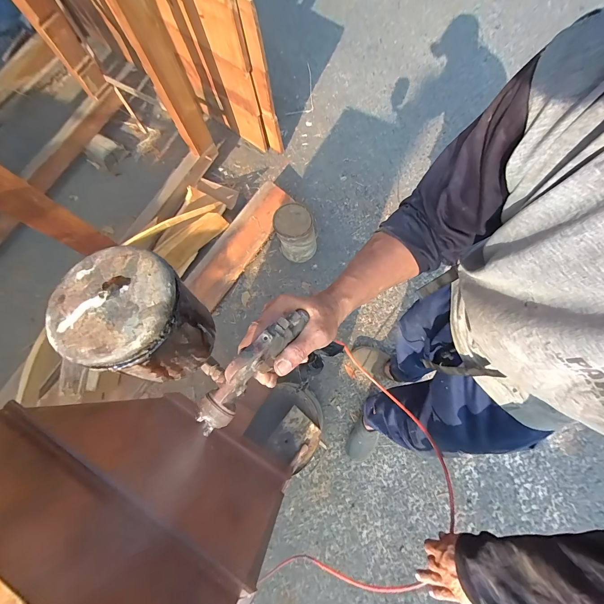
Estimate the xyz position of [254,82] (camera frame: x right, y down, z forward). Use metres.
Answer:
(-0.204, -0.943, 1.263)

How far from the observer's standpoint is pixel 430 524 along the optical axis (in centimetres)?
117.4

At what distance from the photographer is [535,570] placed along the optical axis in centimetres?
35.9

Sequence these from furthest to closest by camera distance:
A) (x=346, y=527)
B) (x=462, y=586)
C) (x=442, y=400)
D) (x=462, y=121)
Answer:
(x=462, y=121) → (x=346, y=527) → (x=442, y=400) → (x=462, y=586)

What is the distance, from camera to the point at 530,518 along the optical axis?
118.8 cm

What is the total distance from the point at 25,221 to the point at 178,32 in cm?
111.9

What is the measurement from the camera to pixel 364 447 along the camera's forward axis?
1.18 meters

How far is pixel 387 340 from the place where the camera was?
134.2 centimetres

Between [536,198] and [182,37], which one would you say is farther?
[182,37]

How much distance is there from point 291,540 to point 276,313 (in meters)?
1.25

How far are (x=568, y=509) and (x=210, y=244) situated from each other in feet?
6.31

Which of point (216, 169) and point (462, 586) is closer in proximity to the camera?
point (462, 586)

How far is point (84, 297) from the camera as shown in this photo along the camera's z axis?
17.7cm

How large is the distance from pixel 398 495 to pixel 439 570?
80.9cm

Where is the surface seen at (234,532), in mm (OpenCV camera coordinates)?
(-104, 356, 453)

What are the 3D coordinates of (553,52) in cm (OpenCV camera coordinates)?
(18.3, -18.2, 21.4)

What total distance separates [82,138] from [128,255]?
215.7cm

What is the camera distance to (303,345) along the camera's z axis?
0.30 metres

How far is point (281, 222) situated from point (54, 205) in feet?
2.64

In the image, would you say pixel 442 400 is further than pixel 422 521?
No

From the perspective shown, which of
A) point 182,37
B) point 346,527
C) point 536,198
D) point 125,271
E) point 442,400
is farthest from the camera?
point 182,37

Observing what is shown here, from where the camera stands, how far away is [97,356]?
0.533ft

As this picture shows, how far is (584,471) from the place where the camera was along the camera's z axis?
4.029 ft
